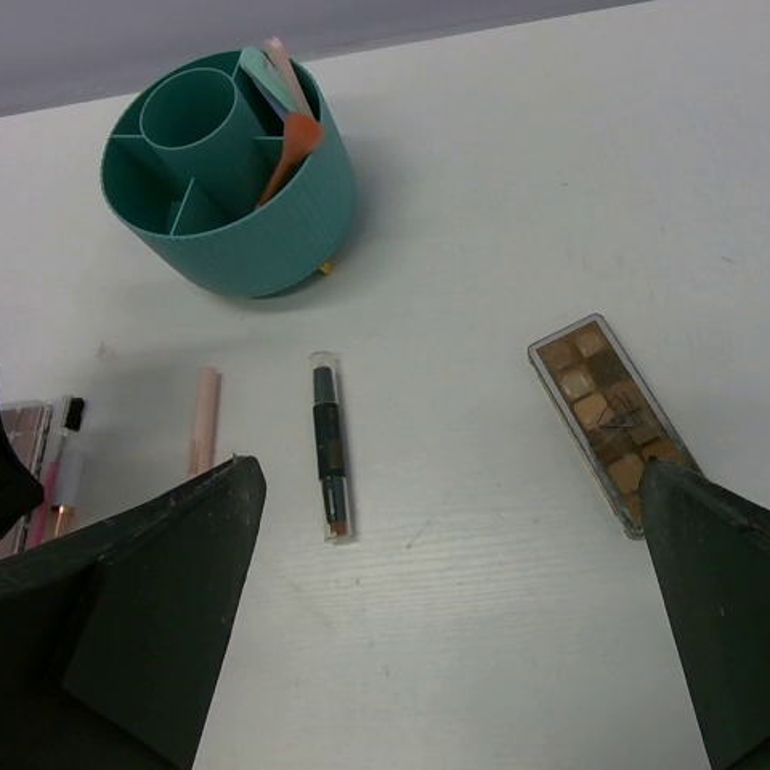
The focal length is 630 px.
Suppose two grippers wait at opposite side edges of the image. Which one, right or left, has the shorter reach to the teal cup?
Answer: left
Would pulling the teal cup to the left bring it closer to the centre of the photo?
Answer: no
